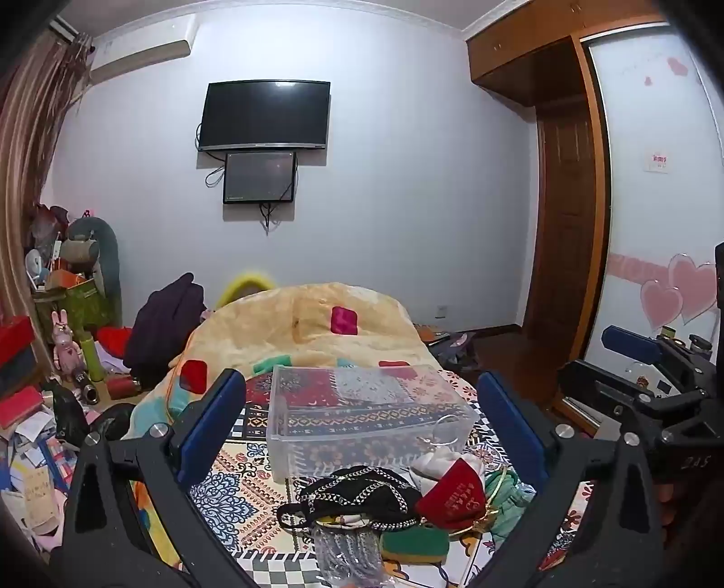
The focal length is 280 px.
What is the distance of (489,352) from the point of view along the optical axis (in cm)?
191.0

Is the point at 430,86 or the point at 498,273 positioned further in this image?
the point at 498,273

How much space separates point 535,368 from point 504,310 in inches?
26.12

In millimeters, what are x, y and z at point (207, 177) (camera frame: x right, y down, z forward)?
(-879, -654, 1308)

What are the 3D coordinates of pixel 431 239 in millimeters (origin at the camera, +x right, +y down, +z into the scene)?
(457, -355, 1799)

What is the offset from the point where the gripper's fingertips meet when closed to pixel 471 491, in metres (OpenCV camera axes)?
(0.108, 0.161, 0.076)

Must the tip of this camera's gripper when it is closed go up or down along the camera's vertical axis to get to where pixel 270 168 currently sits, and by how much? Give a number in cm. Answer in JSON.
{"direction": "up", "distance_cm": 69.8}

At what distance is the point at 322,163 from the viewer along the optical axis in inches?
58.29

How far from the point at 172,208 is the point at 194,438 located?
5.564 feet

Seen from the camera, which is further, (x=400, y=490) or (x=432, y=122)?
(x=432, y=122)

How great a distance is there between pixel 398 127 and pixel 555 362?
2.02 m

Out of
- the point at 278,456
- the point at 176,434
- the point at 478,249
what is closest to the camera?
the point at 176,434

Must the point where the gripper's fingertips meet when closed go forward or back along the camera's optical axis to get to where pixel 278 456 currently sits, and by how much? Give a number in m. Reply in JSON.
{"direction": "forward", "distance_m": 0.122}

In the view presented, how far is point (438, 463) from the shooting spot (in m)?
0.26

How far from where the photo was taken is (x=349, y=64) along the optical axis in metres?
1.33

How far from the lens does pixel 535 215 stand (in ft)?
6.48

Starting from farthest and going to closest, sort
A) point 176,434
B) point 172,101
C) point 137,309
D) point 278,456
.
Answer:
point 137,309
point 172,101
point 278,456
point 176,434

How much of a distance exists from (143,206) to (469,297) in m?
2.33

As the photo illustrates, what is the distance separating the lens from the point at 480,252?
1952 mm

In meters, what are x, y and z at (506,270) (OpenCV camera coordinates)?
(1.181, -0.181, 2.073)

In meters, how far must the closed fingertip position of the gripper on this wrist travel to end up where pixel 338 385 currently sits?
0.33

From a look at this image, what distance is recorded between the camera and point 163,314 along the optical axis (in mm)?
727

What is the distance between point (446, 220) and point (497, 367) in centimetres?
106.3

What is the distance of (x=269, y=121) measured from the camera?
1.25 meters

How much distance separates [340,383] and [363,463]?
0.17m

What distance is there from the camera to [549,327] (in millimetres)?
1863
